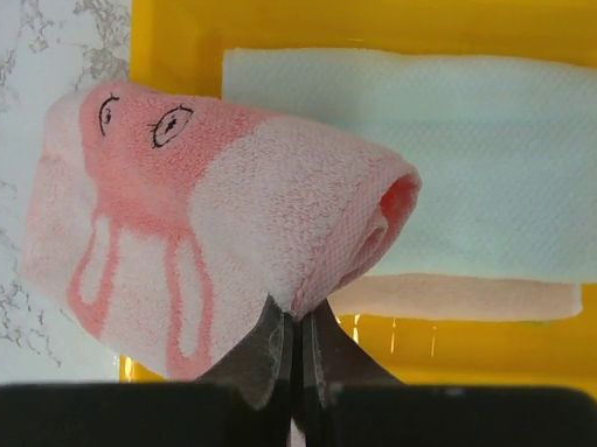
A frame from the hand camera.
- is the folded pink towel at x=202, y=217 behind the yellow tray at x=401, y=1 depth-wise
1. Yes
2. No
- 2
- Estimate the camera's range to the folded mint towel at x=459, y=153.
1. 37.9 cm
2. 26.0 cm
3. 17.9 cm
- 2
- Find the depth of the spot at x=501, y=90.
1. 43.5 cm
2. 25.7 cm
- 2
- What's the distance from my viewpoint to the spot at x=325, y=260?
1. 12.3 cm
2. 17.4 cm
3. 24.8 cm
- 1
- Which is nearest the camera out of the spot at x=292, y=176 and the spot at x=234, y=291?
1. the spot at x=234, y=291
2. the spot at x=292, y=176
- 2
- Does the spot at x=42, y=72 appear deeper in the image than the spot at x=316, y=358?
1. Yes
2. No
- 1
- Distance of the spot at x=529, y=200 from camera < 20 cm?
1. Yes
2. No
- 2
